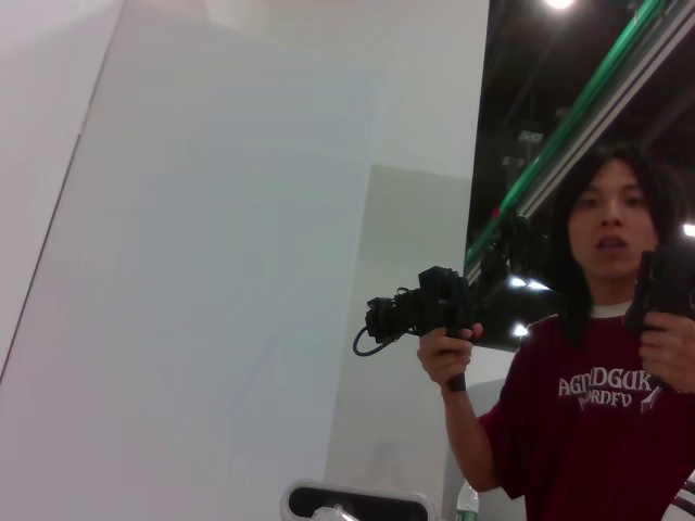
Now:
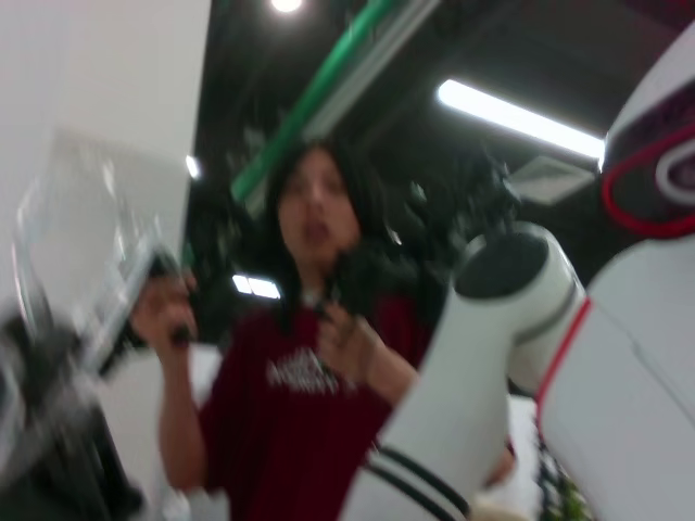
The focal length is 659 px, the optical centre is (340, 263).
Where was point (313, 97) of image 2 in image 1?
[596, 91]
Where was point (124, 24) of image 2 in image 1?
[408, 56]
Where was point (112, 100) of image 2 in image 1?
[399, 128]
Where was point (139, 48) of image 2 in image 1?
[422, 76]
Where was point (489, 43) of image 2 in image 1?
out of view
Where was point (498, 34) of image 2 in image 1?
out of view
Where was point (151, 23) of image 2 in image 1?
[432, 50]
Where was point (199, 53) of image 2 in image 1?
[477, 71]
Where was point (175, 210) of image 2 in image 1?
[458, 224]
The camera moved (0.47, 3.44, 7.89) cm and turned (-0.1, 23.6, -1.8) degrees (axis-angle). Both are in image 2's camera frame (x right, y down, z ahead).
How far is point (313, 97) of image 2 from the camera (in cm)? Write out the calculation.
Same point in image 1: (596, 91)
Lens distortion: small
Corrected for the turn = (596, 91) rotated by (0.1, -23.6, 1.8) degrees = (318, 105)
Shift in y = 105 - 97 = 8 px, too small to triangulate
Depth by eye ≈ 403.8 cm
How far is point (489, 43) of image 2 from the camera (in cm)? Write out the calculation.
Same point in image 1: out of view, so can't triangulate
Depth by eye ≈ 424.2 cm
